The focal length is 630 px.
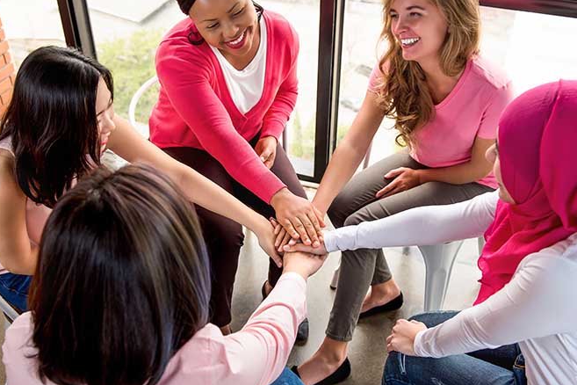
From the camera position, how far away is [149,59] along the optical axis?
2.91m

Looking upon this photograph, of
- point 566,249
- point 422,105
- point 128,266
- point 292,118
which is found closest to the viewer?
point 128,266

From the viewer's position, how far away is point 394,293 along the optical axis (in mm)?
2270

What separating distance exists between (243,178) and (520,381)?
0.97 metres

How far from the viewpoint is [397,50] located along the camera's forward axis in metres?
1.91

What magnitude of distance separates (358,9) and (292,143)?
0.72 m

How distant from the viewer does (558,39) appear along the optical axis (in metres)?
2.21

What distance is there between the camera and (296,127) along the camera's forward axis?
2.79 m

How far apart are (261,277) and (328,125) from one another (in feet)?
2.26

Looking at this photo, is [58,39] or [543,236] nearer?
[543,236]

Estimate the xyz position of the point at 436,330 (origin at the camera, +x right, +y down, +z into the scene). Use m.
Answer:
(0.33, 0.31, 1.41)

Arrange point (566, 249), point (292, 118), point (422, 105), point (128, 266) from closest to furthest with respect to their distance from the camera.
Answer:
point (128, 266) < point (566, 249) < point (422, 105) < point (292, 118)

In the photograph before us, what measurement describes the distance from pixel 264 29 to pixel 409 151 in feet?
2.04

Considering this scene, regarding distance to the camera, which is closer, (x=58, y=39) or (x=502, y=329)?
(x=502, y=329)

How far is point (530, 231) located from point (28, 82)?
1.16 meters

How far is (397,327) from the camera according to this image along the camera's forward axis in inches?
60.0

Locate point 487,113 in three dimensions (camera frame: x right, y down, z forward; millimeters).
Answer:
(581, -229, 1840)

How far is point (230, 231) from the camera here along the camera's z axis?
1.92 meters

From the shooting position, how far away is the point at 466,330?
1332mm

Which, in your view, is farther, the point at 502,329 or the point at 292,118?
the point at 292,118

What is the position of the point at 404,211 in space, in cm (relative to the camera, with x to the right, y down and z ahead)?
(33, 5, 180)

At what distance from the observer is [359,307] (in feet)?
6.40

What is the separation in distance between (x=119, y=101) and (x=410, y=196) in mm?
1676
